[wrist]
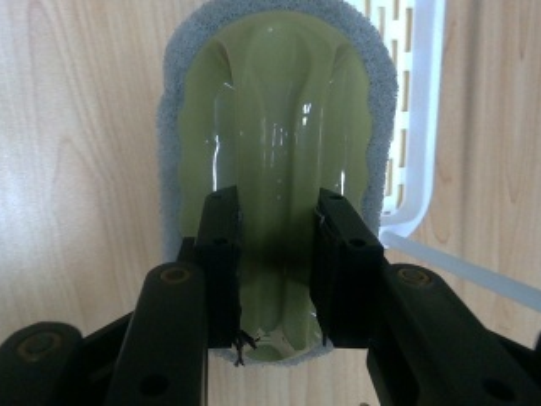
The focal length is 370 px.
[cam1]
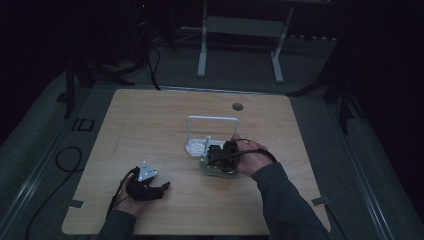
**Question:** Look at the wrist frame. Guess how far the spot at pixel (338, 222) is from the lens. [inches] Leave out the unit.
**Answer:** 3.4

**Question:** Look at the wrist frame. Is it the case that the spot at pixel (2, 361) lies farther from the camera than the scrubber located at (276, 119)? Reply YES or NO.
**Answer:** NO

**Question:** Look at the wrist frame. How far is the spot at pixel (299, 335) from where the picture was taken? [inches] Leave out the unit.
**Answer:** 3.9

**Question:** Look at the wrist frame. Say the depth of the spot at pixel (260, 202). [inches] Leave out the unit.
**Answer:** 3.7

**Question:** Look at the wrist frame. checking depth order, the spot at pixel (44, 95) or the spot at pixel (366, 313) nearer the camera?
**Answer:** spot at pixel (366, 313)

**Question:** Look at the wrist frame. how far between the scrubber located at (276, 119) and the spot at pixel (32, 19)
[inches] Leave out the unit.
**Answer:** 5.1

